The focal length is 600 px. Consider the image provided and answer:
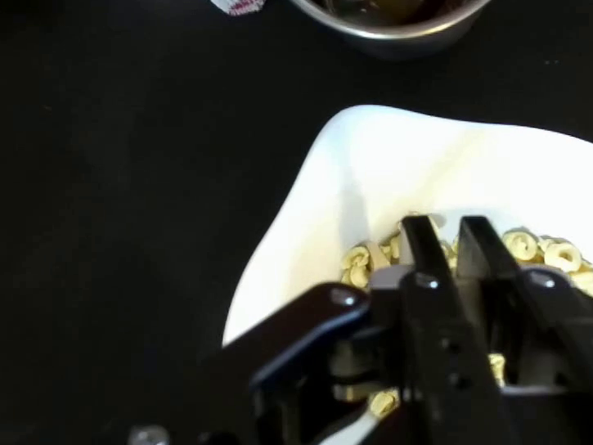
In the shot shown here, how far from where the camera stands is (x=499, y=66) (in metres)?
0.433

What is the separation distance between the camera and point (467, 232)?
6.27 inches

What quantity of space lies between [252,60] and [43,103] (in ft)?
0.579

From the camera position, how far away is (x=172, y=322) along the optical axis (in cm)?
51.0

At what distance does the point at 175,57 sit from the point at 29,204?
174mm

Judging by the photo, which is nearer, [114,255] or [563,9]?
[563,9]

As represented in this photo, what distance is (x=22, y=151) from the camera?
0.512m

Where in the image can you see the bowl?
(512, 154)

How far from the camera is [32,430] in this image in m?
0.553

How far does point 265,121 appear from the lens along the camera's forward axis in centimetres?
47.2

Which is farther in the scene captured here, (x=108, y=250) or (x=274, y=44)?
(x=108, y=250)

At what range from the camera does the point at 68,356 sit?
0.534 m

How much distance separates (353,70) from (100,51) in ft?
0.670

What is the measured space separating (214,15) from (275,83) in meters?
0.071

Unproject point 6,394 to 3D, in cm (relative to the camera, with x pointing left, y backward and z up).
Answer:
(25.2, -55.2, -15.0)

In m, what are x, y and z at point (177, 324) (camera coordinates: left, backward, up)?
(0.098, -0.509, -0.084)

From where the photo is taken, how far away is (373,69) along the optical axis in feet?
1.481

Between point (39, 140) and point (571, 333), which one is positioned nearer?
point (571, 333)
